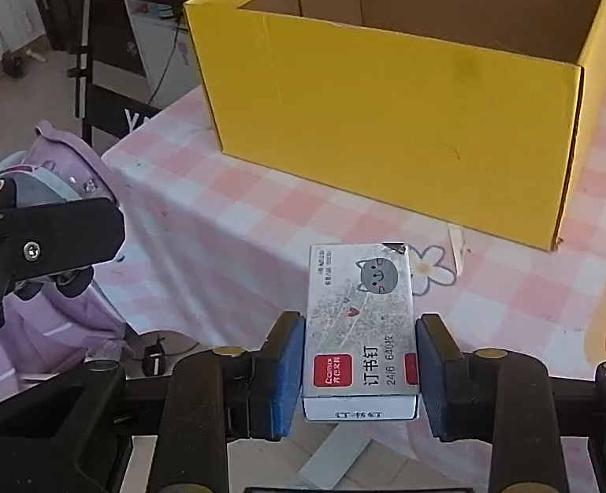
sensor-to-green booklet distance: no green booklet in this image
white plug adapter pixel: no white plug adapter in view
